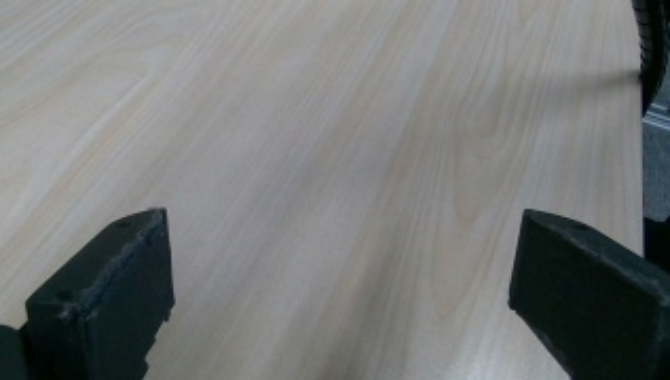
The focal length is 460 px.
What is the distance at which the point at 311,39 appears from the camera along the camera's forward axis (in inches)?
9.77

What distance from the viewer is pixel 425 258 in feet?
0.58

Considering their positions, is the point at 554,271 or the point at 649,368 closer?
the point at 649,368

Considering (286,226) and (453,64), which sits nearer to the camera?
(286,226)

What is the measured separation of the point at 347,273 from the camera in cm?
16.8

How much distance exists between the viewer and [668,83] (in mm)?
1360

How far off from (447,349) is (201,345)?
0.08 metres

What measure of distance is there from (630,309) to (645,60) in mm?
229

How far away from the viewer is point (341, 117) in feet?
0.71

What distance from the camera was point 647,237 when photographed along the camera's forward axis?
307 mm

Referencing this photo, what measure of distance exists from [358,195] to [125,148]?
0.329 ft

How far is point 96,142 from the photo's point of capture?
0.622 feet

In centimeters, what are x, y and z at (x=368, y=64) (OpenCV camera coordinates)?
(1.7, -6.5, 24.1)

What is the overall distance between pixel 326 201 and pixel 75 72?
13.8 centimetres

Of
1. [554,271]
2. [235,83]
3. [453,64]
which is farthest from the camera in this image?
[453,64]

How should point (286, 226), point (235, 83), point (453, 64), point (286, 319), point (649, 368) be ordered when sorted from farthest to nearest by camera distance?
point (453, 64), point (235, 83), point (286, 226), point (286, 319), point (649, 368)

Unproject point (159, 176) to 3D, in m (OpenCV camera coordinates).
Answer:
(-0.072, -0.006, 0.183)

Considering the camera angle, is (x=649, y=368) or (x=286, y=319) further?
(x=286, y=319)

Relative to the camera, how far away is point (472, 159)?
0.21m

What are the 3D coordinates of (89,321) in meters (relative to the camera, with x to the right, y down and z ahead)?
(-0.036, 0.019, 0.063)

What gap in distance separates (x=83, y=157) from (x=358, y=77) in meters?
0.13

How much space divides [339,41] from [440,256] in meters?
0.13

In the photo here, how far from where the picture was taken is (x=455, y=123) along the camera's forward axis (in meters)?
0.22
